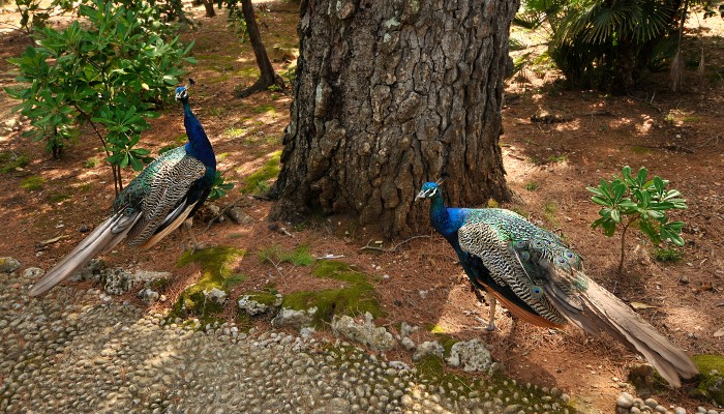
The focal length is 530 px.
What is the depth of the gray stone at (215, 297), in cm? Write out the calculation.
Endpoints: (203, 291), (227, 299)
Actual size ~ 19.0 cm
Size in the image = sqrt((227 - 203)**2 + (299 - 291)**2) = 25 px
Distance = focal length * actual size / size in the image = 530 * 19.0 / 25 = 402.8 cm
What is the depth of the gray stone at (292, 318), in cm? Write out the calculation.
Endpoints: (272, 320), (314, 319)
Actual size ~ 29.8 cm
Size in the image = sqrt((314 - 272)**2 + (320 - 319)**2) = 42 px
Distance = focal length * actual size / size in the image = 530 * 29.8 / 42 = 376.0 cm
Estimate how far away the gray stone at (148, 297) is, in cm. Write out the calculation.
Endpoints: (138, 291), (158, 300)
Actual size ~ 16.8 cm
Size in the image = sqrt((158 - 138)**2 + (300 - 291)**2) = 22 px
Distance = focal length * actual size / size in the image = 530 * 16.8 / 22 = 404.7 cm
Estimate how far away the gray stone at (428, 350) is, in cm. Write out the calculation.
Endpoints: (413, 352), (444, 350)
Actual size ~ 20.3 cm
Size in the image = sqrt((444 - 413)**2 + (352 - 350)**2) = 31 px
Distance = focal length * actual size / size in the image = 530 * 20.3 / 31 = 347.1 cm
